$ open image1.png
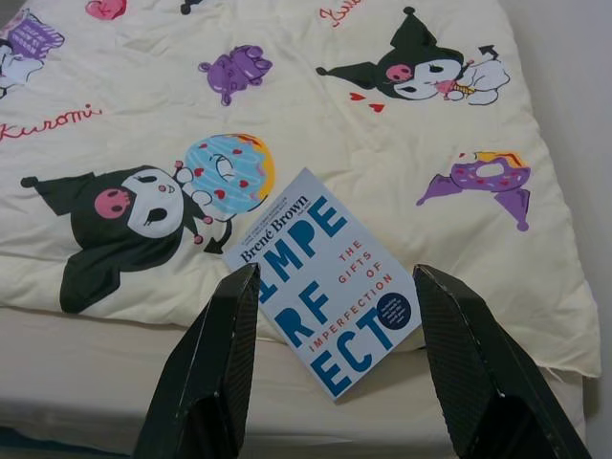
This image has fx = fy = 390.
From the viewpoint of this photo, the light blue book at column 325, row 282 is 397mm away.
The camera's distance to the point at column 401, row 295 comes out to 366mm.
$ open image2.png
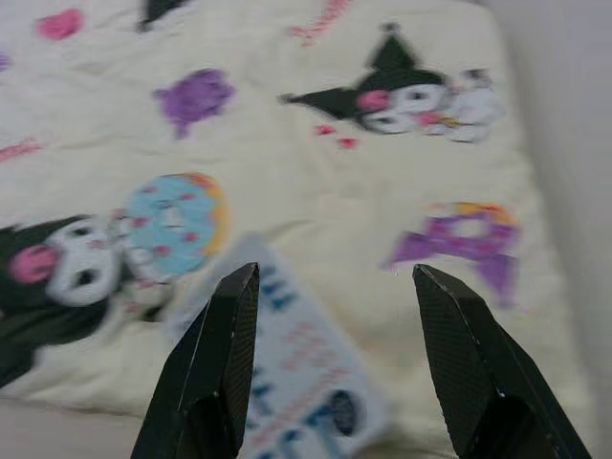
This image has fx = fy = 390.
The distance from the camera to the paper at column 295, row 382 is 329mm.
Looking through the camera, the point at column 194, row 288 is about 392mm away.
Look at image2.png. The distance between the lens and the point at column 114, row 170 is 476mm.
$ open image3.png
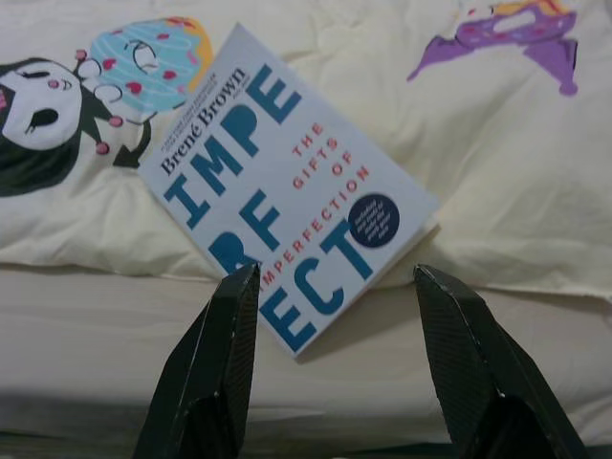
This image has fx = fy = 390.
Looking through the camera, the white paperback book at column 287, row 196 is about 264mm away.
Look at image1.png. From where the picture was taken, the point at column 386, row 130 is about 525mm away.
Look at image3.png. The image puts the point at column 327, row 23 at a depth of 360mm.
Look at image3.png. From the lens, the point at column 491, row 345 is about 75mm away.
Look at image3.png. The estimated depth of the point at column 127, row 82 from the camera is 338mm.
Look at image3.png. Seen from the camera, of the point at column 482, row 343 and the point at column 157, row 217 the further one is the point at column 157, row 217.
